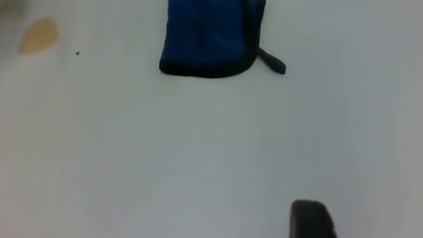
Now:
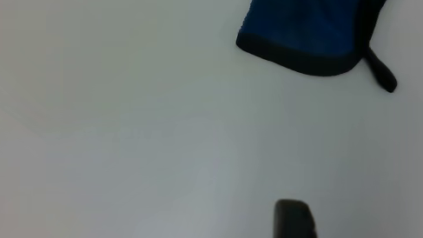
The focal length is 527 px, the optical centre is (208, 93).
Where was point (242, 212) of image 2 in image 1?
[194, 184]
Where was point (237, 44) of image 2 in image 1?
[161, 71]
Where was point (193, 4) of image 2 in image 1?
[121, 53]
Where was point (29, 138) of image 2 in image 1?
[8, 177]
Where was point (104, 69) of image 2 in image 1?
[61, 112]
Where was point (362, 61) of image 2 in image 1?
[257, 58]
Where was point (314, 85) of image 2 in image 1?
[227, 83]
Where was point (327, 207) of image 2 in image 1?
[259, 163]
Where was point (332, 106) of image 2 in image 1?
[243, 94]
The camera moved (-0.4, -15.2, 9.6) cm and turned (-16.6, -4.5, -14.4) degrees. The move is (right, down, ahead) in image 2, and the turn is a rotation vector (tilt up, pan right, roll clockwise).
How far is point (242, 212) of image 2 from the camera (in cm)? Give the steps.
Same point in image 1: (194, 184)
Lens distortion: small
Corrected for the turn = (194, 184) rotated by (16.6, 4.5, 14.4) degrees = (232, 31)
Shift in y = 31 - 212 = -181 px
Pixels from centre = 31 - 93 = -62 px
Depth = (focal length * move down - pixels from centre * move ahead) / shift = (527 * (-15.2) - (-62) * 9.6) / (-181) = (-8010.4 - (-595.2)) / (-181) = -7415.2 / (-181) = 41.0 cm
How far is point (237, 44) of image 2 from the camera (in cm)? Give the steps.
Same point in image 1: (161, 71)
Lens distortion: small
Corrected for the turn = (161, 71) rotated by (16.6, 4.5, 14.4) degrees = (228, -93)
Shift in y = -93 - 44 = -137 px
Pixels from centre = -93 - 93 = -186 px
Depth = (focal length * move down - pixels from centre * move ahead) / shift = (527 * (-15.2) - (-186) * 9.6) / (-137) = (-8010.4 - (-1785.6)) / (-137) = -6224.8 / (-137) = 45.4 cm
